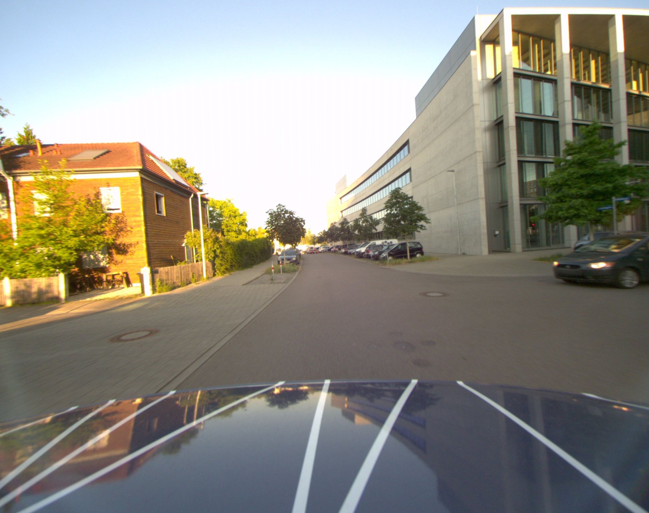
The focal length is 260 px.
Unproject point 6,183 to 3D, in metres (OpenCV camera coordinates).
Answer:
(-15.76, -3.65, 12.94)

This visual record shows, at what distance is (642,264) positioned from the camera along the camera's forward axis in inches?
266

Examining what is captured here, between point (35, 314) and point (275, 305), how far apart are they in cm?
815

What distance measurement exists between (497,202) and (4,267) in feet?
95.9

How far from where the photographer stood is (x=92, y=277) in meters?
13.3

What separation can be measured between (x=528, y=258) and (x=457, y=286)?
10330 millimetres

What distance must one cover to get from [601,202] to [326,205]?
68970mm

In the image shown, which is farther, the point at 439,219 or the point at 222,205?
the point at 222,205

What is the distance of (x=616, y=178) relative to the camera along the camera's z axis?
11.2m

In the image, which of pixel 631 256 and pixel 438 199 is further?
pixel 438 199

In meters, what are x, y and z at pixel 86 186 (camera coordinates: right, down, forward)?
(-11.96, -3.50, 13.05)

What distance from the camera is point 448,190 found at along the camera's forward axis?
2304 cm

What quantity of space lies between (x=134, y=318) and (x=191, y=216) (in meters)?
13.2

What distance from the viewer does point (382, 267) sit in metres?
18.9

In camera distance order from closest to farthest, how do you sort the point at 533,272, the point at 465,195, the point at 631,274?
the point at 631,274 < the point at 533,272 < the point at 465,195

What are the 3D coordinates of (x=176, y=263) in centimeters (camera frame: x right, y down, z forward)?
(-929, 44, 1632)

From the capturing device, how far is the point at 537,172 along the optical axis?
20.9m

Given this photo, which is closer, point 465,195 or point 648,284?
point 648,284

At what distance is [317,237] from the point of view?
65985 millimetres

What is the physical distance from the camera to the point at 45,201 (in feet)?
36.0

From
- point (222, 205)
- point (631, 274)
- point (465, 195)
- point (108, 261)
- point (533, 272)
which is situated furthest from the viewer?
point (222, 205)

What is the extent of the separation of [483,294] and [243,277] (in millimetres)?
12494

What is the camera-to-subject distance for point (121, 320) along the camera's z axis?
23.1ft
